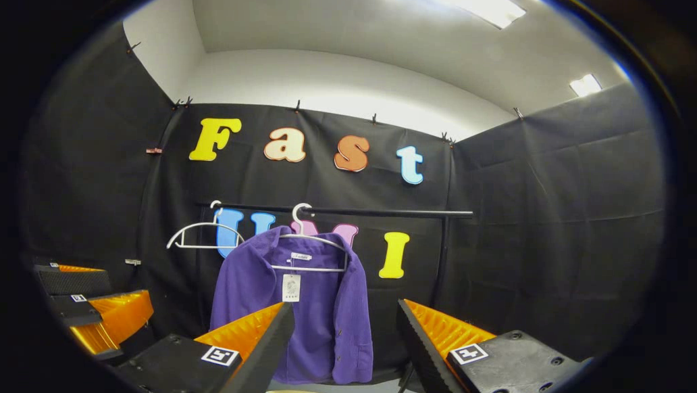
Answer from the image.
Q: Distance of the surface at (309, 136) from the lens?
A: 115.7 cm
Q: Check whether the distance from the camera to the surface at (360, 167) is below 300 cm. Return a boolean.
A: True
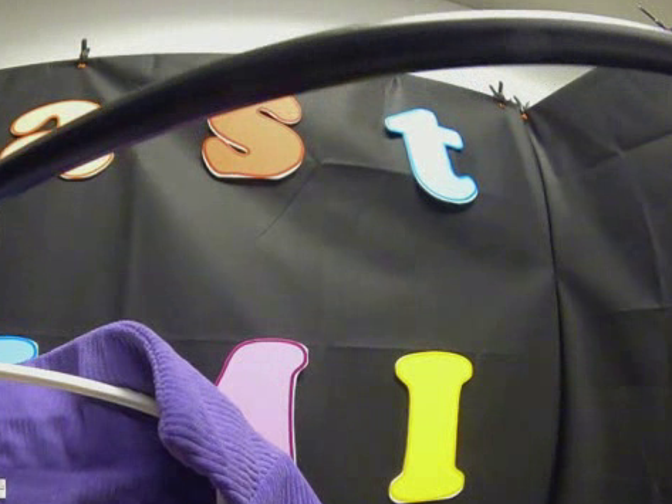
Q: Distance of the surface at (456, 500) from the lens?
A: 67.3 cm
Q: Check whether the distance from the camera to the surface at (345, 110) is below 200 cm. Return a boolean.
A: True
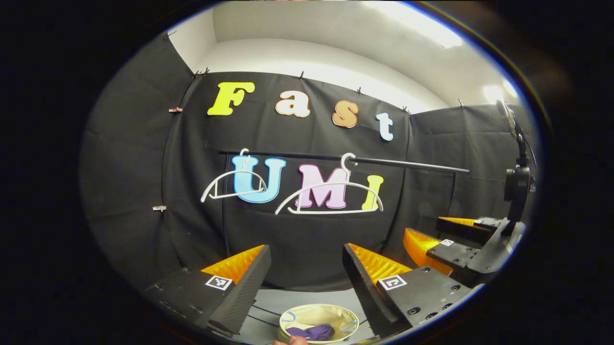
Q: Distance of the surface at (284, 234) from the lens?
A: 93.5 cm
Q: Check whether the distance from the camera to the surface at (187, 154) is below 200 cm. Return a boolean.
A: True
